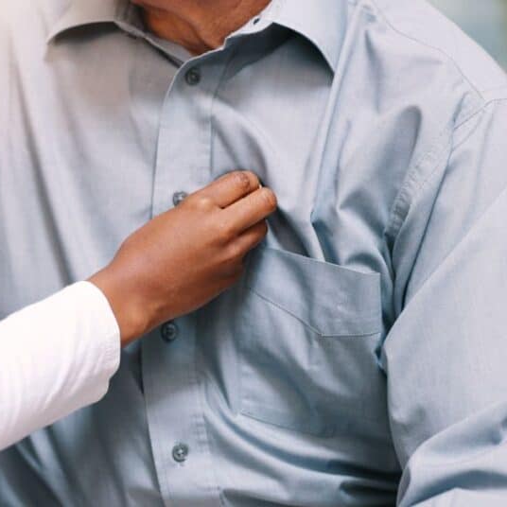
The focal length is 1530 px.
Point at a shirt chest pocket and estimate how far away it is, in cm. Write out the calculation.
Location: (309, 345)
Endpoints: (279, 250), (339, 432)
Size in the image = sqrt((339 - 279)^2 + (432 - 250)^2) = 192 px
Actual size: about 14.0 cm
Depth = focal length * actual size / size in the image = 1530 * 14.0 / 192 = 111.6 cm
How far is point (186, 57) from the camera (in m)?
1.148
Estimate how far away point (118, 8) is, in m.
1.172
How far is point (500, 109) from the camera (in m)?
1.046
